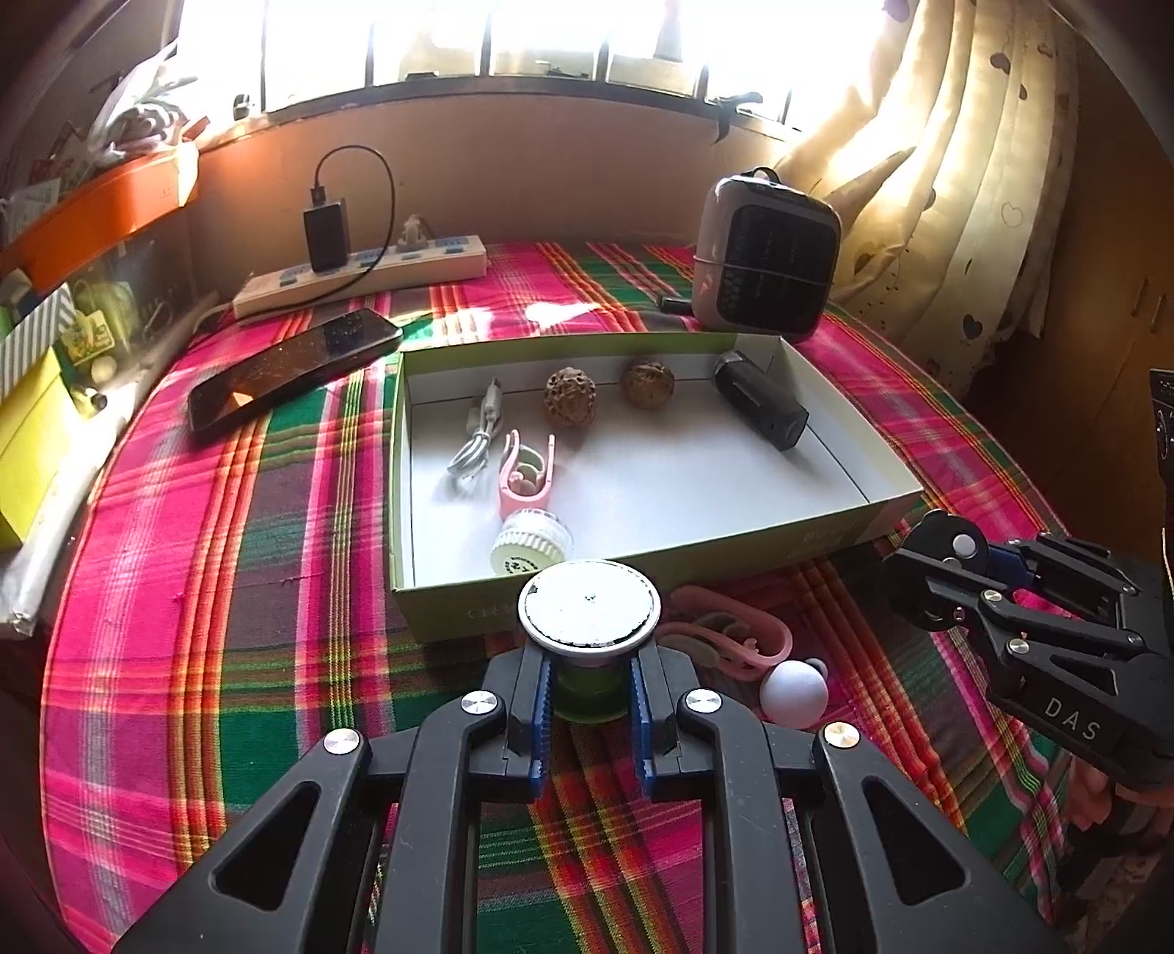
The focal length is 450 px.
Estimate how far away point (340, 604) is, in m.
0.154
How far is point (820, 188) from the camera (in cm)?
45.6
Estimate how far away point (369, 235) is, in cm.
43.1
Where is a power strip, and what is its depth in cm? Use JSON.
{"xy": [442, 260], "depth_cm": 35.4}
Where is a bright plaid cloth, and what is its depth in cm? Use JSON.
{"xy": [230, 621], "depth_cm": 13.9}
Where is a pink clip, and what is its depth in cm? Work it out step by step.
Position in the image: (527, 478)
Endpoints: (500, 473), (552, 477)
Apparent span = √((552 - 500)² + (477 - 473)²) = 52 px
True span ≈ 2.2 cm
Distance from the camera = focal length × true span / apparent span = 450 × 2.2 / 52 = 19.0 cm
